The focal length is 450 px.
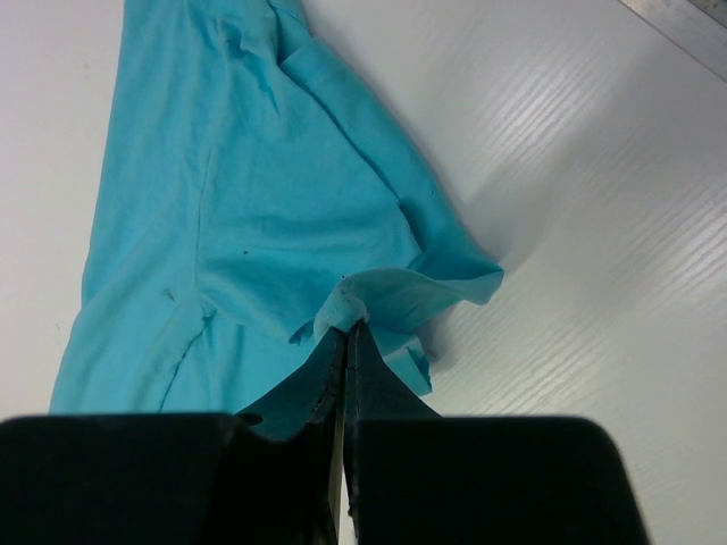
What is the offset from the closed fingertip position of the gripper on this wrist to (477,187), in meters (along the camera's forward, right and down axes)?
(0.091, 0.065, -0.066)

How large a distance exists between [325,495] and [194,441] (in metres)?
0.039

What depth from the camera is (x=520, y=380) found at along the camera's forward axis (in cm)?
25.9

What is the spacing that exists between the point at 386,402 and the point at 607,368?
7.92 inches

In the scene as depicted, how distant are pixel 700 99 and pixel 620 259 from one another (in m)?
0.077

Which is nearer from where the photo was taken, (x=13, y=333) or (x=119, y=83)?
(x=119, y=83)

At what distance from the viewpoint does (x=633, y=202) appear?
21.4cm

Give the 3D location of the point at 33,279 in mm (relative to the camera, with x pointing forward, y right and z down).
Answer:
(410, -307, 4)

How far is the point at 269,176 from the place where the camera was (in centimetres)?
27.5

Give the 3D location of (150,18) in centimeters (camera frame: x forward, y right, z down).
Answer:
(27.7, -13.4, -16.0)

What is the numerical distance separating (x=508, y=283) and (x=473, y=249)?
0.027 meters

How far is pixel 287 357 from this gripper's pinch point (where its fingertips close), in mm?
178

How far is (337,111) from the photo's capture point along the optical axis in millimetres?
242

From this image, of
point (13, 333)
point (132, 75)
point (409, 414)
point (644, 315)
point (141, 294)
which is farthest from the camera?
point (13, 333)

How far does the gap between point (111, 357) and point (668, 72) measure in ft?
1.393

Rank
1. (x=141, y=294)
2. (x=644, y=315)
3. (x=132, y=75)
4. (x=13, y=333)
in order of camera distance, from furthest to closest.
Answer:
(x=13, y=333)
(x=141, y=294)
(x=132, y=75)
(x=644, y=315)

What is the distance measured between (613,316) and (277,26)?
23.3 cm

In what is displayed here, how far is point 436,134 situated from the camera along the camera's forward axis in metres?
0.241

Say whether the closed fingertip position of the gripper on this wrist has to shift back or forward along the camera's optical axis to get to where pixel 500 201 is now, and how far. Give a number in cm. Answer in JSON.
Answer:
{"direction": "forward", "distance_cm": 8.9}

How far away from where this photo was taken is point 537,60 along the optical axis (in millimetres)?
214

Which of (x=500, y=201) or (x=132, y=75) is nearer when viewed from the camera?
(x=500, y=201)

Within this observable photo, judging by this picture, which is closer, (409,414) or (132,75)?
(409,414)

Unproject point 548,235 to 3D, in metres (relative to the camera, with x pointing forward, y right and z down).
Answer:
(0.233, 0.095, -0.021)

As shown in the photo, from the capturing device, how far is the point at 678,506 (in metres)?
0.242

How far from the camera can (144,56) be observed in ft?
0.938

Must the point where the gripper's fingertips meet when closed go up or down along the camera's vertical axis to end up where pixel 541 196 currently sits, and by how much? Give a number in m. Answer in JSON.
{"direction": "up", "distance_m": 0.059}

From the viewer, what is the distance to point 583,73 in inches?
8.19
